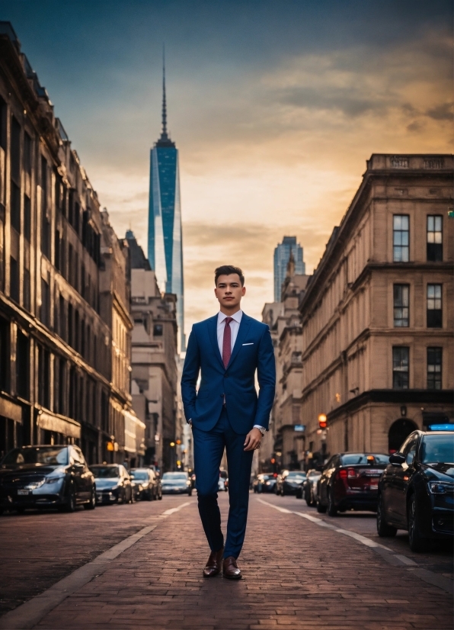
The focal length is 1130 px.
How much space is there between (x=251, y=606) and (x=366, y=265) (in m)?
59.5

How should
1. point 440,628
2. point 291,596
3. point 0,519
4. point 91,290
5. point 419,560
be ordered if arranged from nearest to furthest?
point 440,628 < point 291,596 < point 419,560 < point 0,519 < point 91,290

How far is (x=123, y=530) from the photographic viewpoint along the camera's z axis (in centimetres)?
1689

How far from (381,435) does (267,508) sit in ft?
119

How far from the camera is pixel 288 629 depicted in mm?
6570

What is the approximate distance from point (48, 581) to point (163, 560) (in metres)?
1.96

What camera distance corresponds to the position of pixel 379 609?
7.52 meters

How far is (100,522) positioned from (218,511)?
36.1 feet

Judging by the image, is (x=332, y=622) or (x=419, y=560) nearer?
(x=332, y=622)

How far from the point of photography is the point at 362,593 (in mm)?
8398

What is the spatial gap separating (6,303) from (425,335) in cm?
3173

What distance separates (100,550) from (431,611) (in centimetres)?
581

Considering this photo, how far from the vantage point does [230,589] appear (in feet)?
27.3

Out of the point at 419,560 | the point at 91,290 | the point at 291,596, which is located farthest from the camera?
the point at 91,290

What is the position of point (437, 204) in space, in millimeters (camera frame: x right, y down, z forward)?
(12337, -6448, 66125)

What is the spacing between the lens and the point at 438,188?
6569 centimetres

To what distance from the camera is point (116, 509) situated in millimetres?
28344

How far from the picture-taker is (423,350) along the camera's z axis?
6512cm

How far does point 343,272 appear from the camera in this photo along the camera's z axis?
79.6 metres

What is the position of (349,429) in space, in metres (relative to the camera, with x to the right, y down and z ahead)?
(8.01, 7.52, 74.00)

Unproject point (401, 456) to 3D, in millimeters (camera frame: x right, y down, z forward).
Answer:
(2194, 1781, 14227)

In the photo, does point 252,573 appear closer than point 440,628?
No

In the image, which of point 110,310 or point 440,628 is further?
point 110,310
